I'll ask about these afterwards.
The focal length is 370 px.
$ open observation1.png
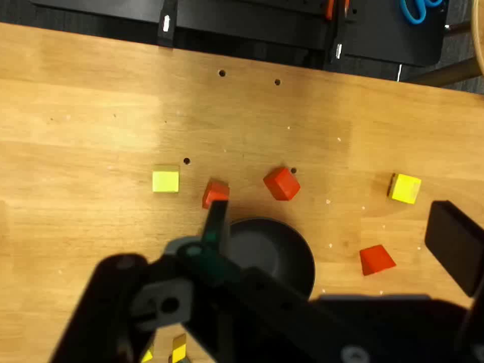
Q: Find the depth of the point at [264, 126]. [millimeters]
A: 541
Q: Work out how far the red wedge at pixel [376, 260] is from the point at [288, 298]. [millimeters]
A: 538
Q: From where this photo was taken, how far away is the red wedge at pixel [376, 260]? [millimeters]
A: 575
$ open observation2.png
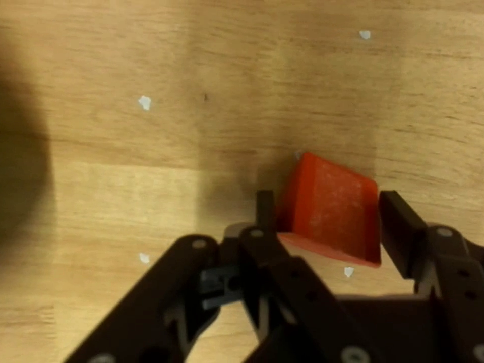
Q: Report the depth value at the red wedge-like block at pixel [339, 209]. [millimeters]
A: 157
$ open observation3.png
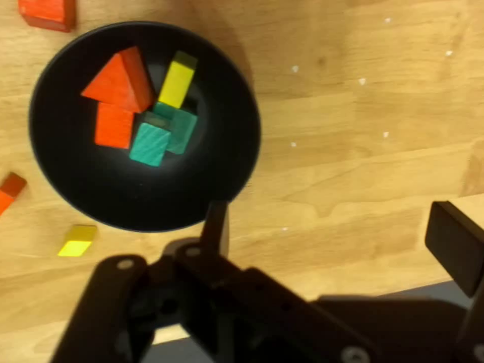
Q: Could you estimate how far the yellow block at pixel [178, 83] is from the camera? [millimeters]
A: 304
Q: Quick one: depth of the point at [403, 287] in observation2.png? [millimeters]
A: 197
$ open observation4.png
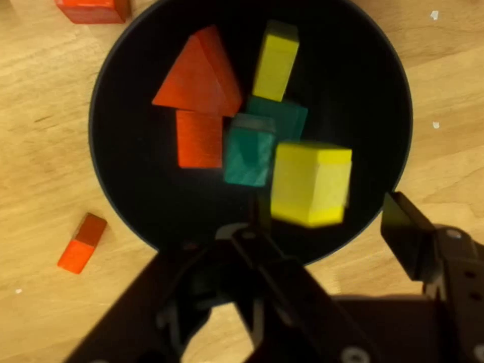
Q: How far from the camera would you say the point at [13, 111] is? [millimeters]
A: 247
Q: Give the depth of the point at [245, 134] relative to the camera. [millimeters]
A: 202
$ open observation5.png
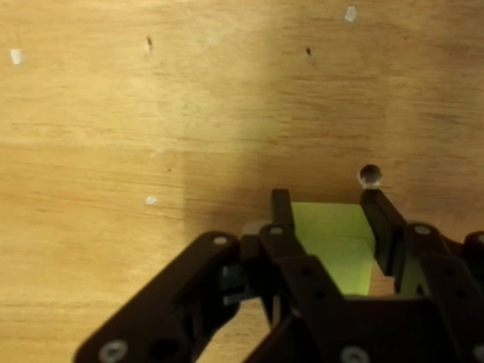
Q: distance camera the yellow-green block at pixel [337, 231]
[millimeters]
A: 139
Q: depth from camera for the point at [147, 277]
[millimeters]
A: 189
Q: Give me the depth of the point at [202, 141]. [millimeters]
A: 166
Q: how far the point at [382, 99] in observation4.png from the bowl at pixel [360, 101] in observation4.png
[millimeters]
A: 19
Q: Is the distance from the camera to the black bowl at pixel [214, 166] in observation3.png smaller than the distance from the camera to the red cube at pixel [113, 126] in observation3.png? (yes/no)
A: no
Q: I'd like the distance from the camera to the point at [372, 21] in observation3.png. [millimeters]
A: 339
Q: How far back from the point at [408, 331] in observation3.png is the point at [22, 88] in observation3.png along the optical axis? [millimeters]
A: 239
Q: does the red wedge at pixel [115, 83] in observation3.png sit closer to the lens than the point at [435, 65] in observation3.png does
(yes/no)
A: yes
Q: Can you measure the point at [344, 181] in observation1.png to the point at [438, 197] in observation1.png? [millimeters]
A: 172
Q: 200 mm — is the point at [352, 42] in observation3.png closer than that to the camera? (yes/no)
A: no
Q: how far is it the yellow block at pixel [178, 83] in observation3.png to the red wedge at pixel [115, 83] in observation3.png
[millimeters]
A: 47
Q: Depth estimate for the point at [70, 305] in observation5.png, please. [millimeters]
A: 197
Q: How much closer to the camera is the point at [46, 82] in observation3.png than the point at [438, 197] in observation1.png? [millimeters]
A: 334
